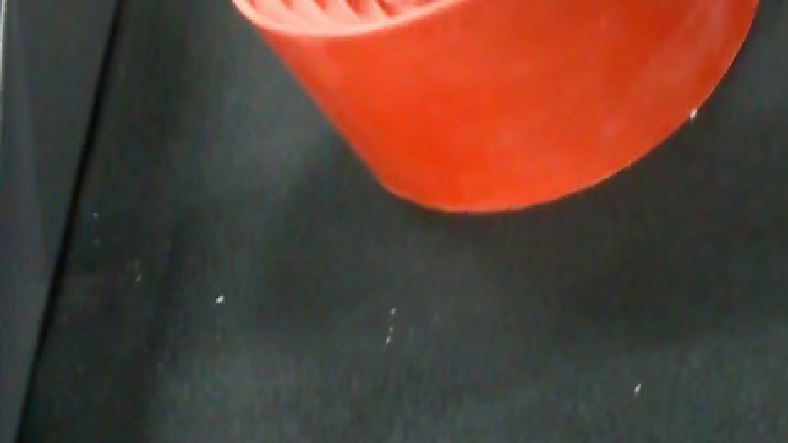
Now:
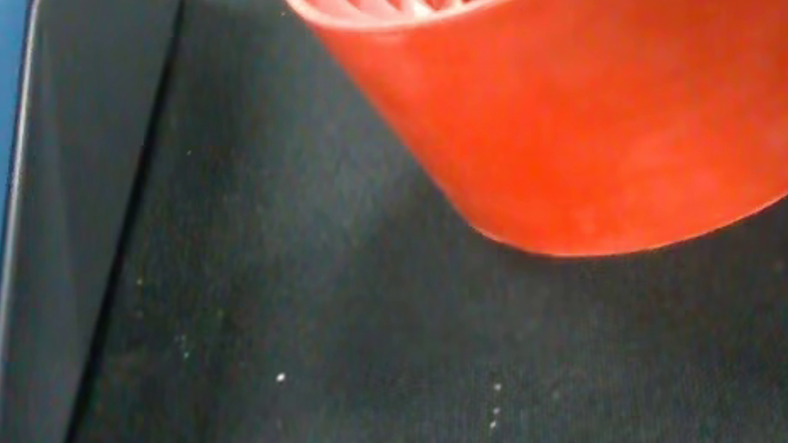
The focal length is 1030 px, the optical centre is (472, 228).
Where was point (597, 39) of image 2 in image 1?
[472, 54]
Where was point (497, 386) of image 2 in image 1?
[393, 311]
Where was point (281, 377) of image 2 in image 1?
[220, 299]
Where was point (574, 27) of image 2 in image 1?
[454, 45]
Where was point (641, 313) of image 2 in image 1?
[504, 258]
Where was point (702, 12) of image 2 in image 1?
[550, 38]
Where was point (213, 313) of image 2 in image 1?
[162, 244]
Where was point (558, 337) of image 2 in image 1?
[441, 274]
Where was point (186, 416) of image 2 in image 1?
[140, 328]
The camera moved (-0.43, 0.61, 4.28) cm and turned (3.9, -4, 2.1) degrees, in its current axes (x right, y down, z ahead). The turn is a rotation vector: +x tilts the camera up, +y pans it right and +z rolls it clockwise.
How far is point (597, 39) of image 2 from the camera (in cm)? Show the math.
In image 1: (472, 54)
Lens distortion: small
Without the rotation = (472, 54) rotated by (-3.9, 4, -2.1) degrees = (539, 124)
Shift in y = 124 - 39 = 85 px
Pixels from centre = 124 - 228 = -104 px
Depth = (focal length * move down - pixels from centre * move ahead) / shift = (1030 * 0.61 - (-104) * 4.28) / 85 = (628.3 - (-445.12)) / 85 = 1073.42 / 85 = 12.6 cm
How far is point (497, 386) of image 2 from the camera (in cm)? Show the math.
In image 1: (393, 311)
Lens distortion: small
Without the rotation = (393, 311) rotated by (-3.9, 4, -2.1) degrees = (469, 383)
Shift in x = 469 - 497 = -28 px
Pixels from centre = 469 - 472 = -3 px
Depth = (focal length * move right - pixels from centre * move ahead) / shift = (1030 * (-0.43) - (-3) * 4.28) / (-28) = (-442.9 - (-12.84)) / (-28) = -430.06 / (-28) = 15.4 cm
